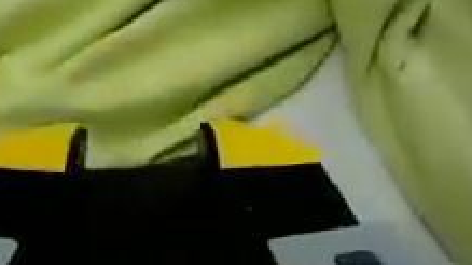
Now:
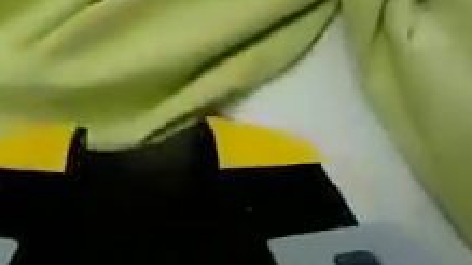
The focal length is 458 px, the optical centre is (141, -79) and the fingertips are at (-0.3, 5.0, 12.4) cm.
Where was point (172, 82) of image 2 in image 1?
[181, 106]
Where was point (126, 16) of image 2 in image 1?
[140, 44]
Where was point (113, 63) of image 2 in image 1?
[126, 88]
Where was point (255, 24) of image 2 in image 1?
[259, 55]
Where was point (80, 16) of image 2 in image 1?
[97, 44]
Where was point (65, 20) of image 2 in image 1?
[83, 47]
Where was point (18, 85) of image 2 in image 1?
[36, 106]
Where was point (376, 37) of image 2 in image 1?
[370, 69]
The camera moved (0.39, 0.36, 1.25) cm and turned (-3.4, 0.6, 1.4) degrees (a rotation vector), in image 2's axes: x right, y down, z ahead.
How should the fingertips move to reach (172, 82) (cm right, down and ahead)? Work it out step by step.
In image 1: (181, 106)
Lens distortion: too large to triangulate
Depth ≈ 14.1 cm
Right of the camera ≈ 1.0 cm
Down from the camera ≈ 5.2 cm
From the fingertips = (right, down, depth) - fingertips = (1.0, 5.2, 14.1) - (-0.3, 5.0, 12.4) = (1.3, 0.2, 1.7) cm
Would closing now pinch that exact spot? no
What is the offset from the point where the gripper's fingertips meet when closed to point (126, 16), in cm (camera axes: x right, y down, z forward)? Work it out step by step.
In image 1: (140, 44)
Lens distortion: small
Corrected for the turn = (140, 44) rotated by (3.4, -0.6, -1.4) degrees = (138, 15)
Shift in x = 138 - 126 = 12 px
Pixels from centre = 138 - 141 = -3 px
Depth = (focal length * move right - pixels from centre * move ahead) / shift = (458 * 0.39 - (-3) * 1.25) / 12 = (178.62 - (-3.75)) / 12 = 182.37 / 12 = 15.2 cm
Right of the camera = (x - centre x) * depth / focal length = (126 - 141) * 15.2 / 458 = -0.5 cm
Down from the camera = (y - centre y) * depth / focal length = (16 - (-79)) * 15.2 / 458 = 3.2 cm
From the fingertips = (right, down, depth) - fingertips = (-0.5, 3.2, 15.2) - (-0.3, 5.0, 12.4) = (-0.2, -1.8, 2.8) cm
Would closing now pinch that exact spot? no
